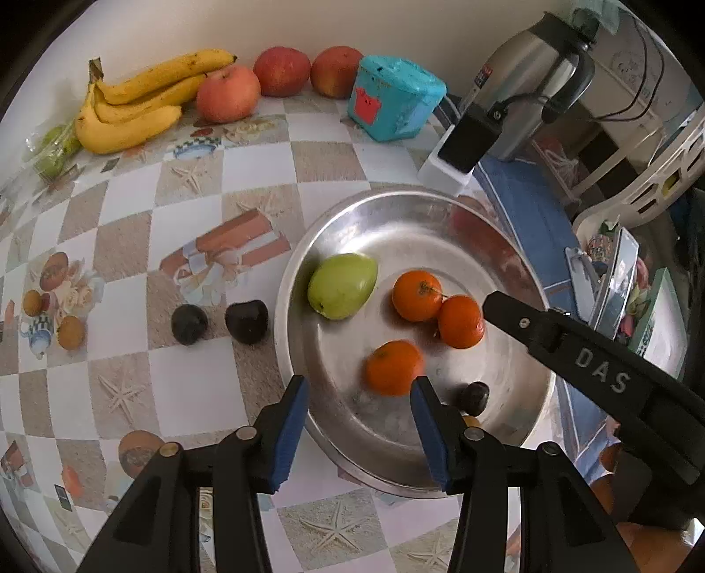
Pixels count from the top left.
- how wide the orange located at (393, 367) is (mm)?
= 40
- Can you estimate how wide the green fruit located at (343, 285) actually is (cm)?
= 3.8
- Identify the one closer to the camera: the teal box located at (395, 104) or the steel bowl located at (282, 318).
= steel bowl
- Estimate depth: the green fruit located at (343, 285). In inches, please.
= 6.5
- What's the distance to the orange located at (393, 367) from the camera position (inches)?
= 6.5
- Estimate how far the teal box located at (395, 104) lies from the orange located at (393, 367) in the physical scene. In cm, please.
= 24.6
